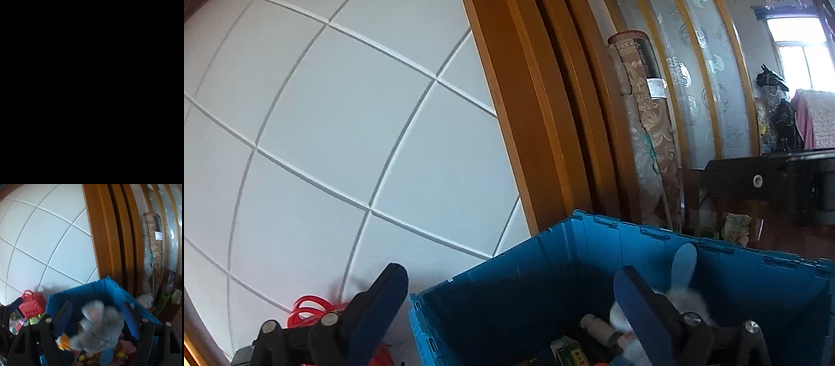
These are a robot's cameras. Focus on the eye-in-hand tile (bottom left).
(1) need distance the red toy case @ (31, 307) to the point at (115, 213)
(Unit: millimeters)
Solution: Close to 1104 mm.
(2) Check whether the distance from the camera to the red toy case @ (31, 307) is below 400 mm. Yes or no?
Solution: no
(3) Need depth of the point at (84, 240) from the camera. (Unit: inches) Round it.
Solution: About 29 in from the camera.
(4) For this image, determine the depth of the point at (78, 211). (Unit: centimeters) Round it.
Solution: The point at (78, 211) sits about 62 cm away.
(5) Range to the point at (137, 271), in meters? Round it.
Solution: 0.81 m.
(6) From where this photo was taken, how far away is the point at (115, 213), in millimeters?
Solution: I'd estimate 588 mm.
